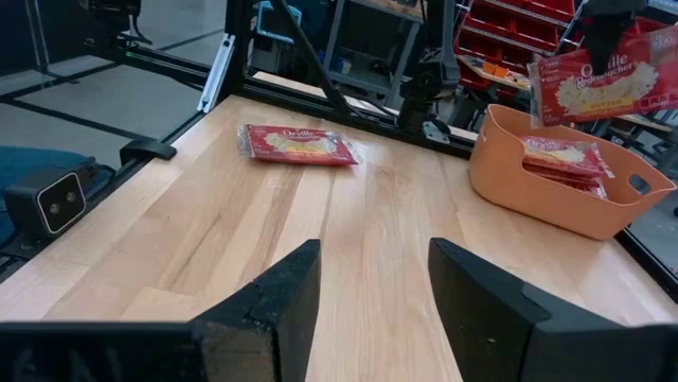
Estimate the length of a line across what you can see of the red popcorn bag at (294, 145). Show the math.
Actual span ≈ 18.2 cm
Endpoints: (239, 140), (355, 151)
Span in the image = √((355 - 239)² + (151 - 140)²) = 117 px
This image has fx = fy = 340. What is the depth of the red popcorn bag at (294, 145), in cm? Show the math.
Depth = focal length × actual span / span in the image = 340 × 18.2 / 117 = 52.9 cm
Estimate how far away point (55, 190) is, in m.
0.277
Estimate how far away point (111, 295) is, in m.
0.263
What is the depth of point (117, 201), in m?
0.346
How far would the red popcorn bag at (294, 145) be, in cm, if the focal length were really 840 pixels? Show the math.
Depth = focal length × actual span / span in the image = 840 × 18.2 / 117 = 130.7 cm
